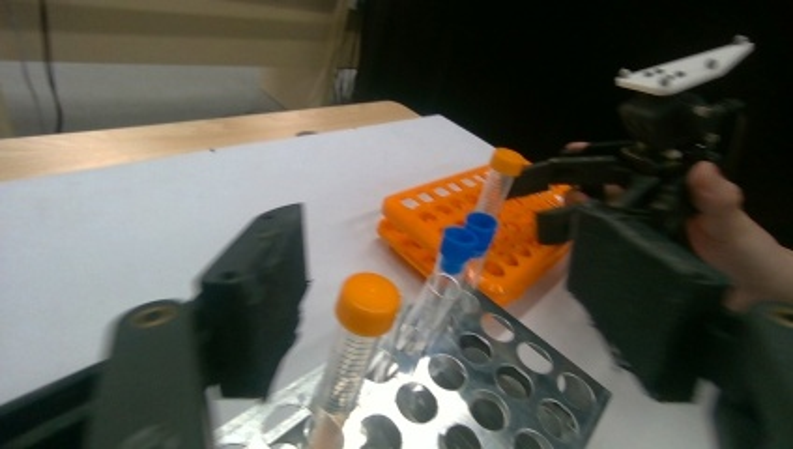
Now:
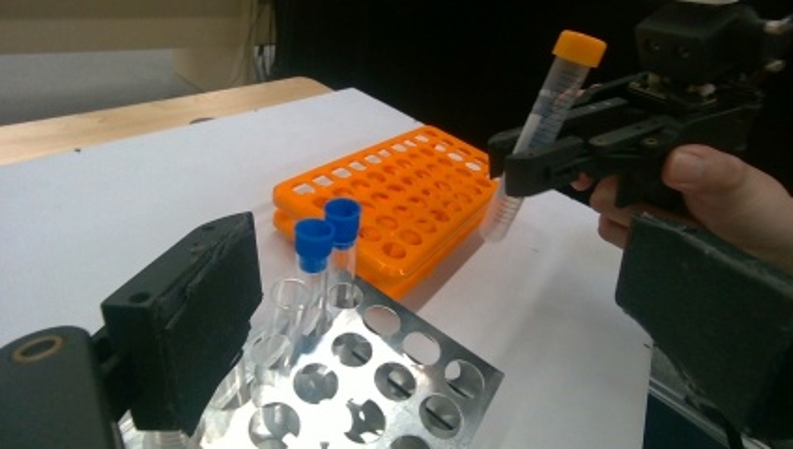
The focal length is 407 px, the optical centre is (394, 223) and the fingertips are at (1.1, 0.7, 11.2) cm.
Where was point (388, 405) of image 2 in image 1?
[507, 403]
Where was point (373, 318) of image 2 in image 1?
[488, 325]
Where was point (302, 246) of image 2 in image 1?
[448, 248]
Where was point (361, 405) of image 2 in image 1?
[484, 399]
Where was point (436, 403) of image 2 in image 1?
[551, 408]
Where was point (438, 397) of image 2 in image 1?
[553, 403]
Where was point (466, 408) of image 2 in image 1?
[579, 417]
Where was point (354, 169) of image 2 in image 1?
[452, 189]
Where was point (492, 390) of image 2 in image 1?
[602, 405]
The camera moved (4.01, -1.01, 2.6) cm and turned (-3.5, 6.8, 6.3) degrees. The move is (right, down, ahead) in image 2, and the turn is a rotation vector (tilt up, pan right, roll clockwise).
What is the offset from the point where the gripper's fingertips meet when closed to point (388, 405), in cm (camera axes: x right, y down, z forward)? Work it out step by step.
In image 1: (507, 403)
Lens distortion: small
With the camera's turn undone = (507, 403) rotated by (3.5, -6.8, -6.3) degrees = (471, 360)
Shift in x = 471 − 388 = 83 px
Pixels from centre = 471 − 394 = 77 px
Depth = (focal length × move right − pixels from centre × move ahead) / shift = (407 × 4.01 − 77 × 2.6) / 83 = (1632.07 − 200.2) / 83 = 1431.87 / 83 = 17.3 cm
Right of the camera = (x − centre x) × depth / focal length = (388 − 394) × 17.3 / 407 = -0.3 cm
Down from the camera = (y − centre y) × depth / focal length = (405 − 223) × 17.3 / 407 = 7.7 cm
From the fingertips = (right, down, depth) − fingertips = (-0.3, 7.7, 17.3) − (1.1, 0.7, 11.2) = (-1.4, 7.0, 6.1) cm
Is that point where the fingertips would close? no
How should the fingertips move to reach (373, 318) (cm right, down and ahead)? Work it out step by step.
In image 1: (488, 325)
Lens distortion: small
With the camera's turn undone = (488, 325) rotated by (3.5, -6.8, -6.3) degrees = (446, 289)
Shift in x = 446 − 373 = 73 px
Pixels from centre = 446 − 394 = 52 px
Depth = (focal length × move right − pixels from centre × move ahead) / shift = (407 × 4.01 − 52 × 2.6) / 73 = (1632.07 − 135.2) / 73 = 1496.87 / 73 = 20.5 cm
Right of the camera = (x − centre x) × depth / focal length = (373 − 394) × 20.5 / 407 = -1.1 cm
Down from the camera = (y − centre y) × depth / focal length = (318 − 223) × 20.5 / 407 = 4.8 cm
From the fingertips = (right, down, depth) − fingertips = (-1.1, 4.8, 20.5) − (1.1, 0.7, 11.2) = (-2.2, 4.1, 9.3) cm
Is that point where the fingertips would close? no
